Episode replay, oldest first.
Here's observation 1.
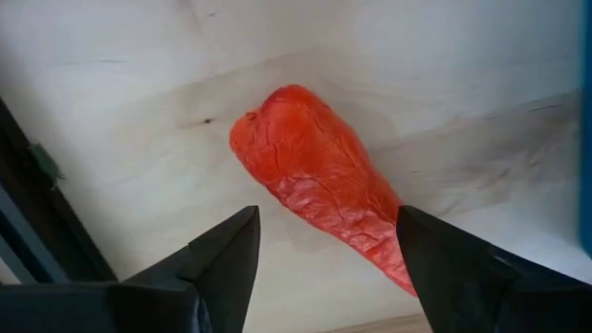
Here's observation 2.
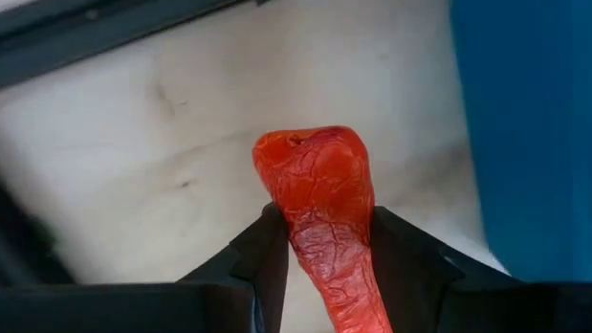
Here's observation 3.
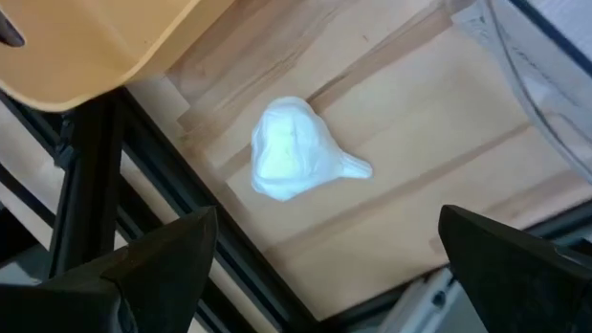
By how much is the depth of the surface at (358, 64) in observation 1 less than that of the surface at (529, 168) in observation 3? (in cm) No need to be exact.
6 cm.

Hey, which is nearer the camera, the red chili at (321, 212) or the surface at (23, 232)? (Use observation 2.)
The red chili at (321, 212).

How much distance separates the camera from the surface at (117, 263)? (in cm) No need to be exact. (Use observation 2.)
17 cm.

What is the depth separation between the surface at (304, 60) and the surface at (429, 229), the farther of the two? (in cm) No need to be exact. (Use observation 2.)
4 cm.

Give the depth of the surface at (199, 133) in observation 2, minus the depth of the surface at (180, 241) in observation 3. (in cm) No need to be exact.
7 cm.

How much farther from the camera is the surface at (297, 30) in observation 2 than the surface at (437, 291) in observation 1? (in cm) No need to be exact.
6 cm.

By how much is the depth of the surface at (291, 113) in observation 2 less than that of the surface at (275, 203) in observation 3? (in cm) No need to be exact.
8 cm.

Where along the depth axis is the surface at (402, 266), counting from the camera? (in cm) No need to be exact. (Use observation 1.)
12 cm.

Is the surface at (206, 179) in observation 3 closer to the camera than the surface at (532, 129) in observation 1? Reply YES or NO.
NO.

